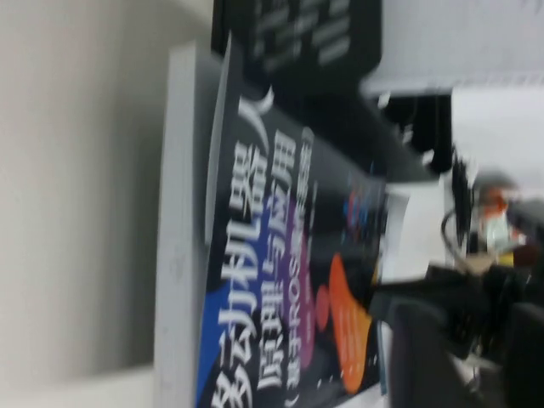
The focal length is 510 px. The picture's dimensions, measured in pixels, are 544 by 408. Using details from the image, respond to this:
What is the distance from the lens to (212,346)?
19.6 centimetres

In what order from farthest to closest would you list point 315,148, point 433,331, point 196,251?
point 315,148, point 196,251, point 433,331

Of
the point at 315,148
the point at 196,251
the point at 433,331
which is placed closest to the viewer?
the point at 433,331

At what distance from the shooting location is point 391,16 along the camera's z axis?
283 millimetres

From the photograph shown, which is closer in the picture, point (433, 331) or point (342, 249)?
point (433, 331)

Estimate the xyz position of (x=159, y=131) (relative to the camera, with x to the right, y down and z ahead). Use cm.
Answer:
(-5.8, -4.3, 27.4)

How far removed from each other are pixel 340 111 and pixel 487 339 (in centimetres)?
18.0

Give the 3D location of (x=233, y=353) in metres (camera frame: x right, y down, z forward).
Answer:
(-0.014, 0.058, 0.209)

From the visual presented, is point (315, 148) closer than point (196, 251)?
No

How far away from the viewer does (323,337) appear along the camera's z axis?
300mm

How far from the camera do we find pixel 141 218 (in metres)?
0.26

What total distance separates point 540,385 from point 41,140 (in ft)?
0.62

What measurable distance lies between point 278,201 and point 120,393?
0.11 meters

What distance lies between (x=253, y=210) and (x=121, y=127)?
0.08 meters

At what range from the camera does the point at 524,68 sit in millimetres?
277

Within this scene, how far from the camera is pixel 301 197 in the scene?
26.9 cm

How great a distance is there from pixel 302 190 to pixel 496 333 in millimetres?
170

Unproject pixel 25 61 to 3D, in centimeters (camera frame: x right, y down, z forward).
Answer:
(-9.6, -5.9, 20.3)

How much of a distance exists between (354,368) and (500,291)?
10.9 centimetres

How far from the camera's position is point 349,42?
276mm

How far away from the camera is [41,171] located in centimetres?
20.7

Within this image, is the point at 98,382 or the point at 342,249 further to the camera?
the point at 342,249

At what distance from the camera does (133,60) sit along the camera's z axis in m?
0.26
